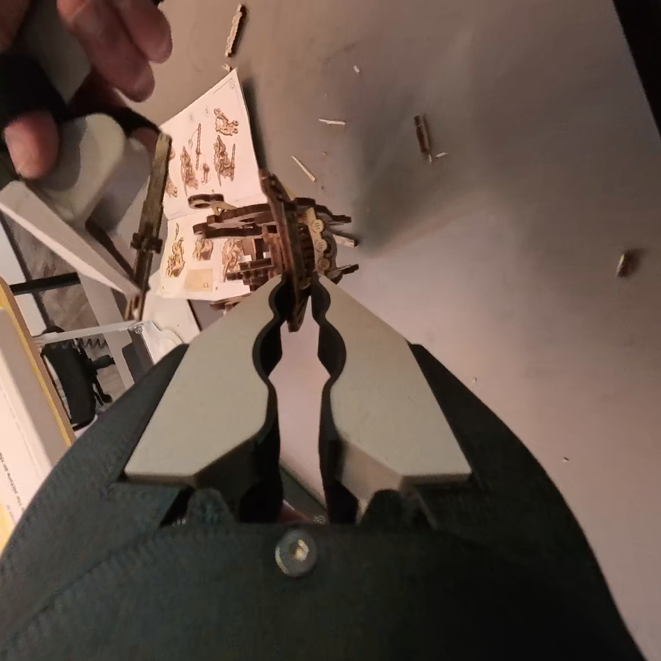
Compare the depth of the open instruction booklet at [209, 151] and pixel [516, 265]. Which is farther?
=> The open instruction booklet at [209, 151].
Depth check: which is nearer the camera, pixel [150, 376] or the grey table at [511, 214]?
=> Pixel [150, 376].
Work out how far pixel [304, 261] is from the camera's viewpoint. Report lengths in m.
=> 0.142 m.
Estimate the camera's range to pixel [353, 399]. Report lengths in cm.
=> 8.0 cm.
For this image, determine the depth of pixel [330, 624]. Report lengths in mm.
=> 45 mm.
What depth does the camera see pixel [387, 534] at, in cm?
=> 5.4 cm.
